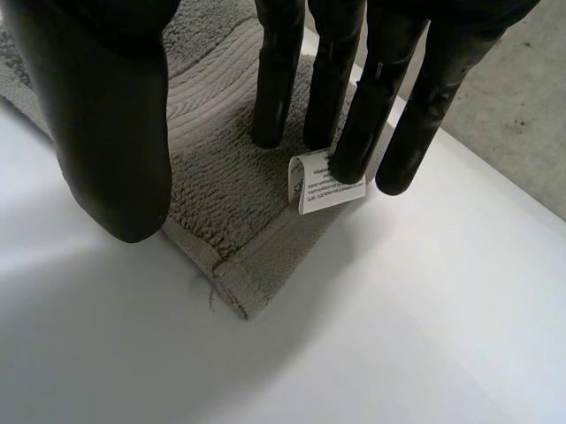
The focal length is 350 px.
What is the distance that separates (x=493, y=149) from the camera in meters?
0.579

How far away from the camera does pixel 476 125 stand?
1.930ft

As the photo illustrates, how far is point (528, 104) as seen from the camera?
21.28 inches

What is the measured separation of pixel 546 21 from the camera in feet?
1.668

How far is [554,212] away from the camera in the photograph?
21.52 inches

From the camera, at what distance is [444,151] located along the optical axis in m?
0.507

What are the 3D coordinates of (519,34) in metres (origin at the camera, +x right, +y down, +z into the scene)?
(0.368, -0.269, 0.530)

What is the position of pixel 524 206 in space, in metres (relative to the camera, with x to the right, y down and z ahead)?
(0.346, -0.004, 0.488)

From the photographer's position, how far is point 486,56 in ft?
1.835

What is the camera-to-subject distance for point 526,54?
0.530 m

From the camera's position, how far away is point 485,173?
20.68 inches

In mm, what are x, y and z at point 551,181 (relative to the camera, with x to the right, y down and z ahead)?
(427, -43, 542)
